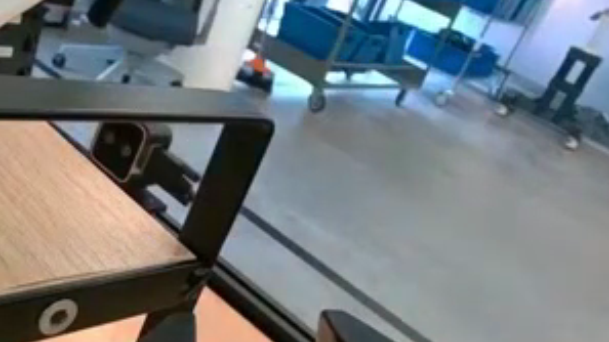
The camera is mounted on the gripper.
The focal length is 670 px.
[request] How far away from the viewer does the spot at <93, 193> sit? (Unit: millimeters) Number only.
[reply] 146
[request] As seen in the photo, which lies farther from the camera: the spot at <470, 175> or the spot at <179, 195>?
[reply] spot at <470, 175>
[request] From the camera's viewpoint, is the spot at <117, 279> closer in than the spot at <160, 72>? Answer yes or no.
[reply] Yes.
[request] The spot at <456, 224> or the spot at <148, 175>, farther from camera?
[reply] spot at <456, 224>
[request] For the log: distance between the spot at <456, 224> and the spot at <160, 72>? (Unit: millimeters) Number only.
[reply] 1612
